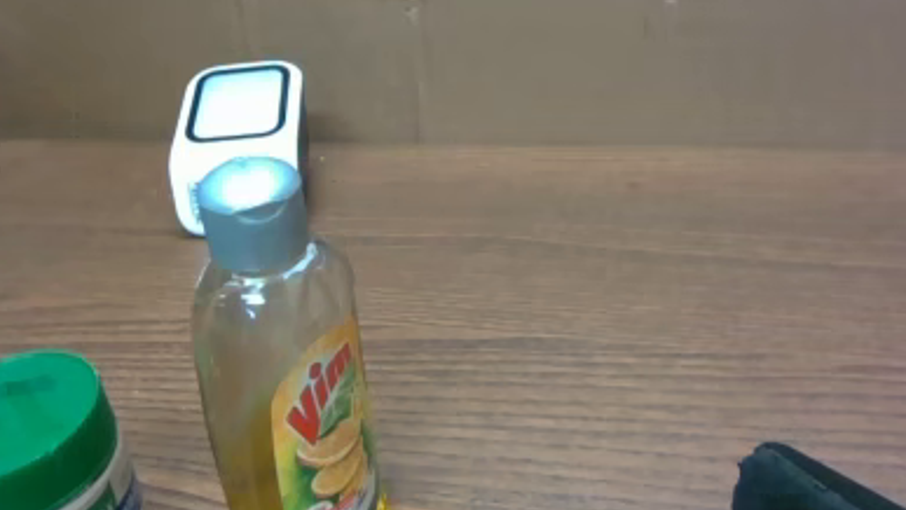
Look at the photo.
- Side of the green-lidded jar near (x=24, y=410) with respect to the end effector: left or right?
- left
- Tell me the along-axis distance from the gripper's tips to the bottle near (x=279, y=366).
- 11.2 centimeters
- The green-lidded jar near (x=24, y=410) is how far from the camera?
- 25.3 centimeters
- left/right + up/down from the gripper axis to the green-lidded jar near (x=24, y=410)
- 11.8 centimeters left; 9.8 centimeters down
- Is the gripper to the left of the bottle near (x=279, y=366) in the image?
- nope
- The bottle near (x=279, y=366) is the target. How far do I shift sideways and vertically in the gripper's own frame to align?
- 2.9 centimeters left; 6.6 centimeters down
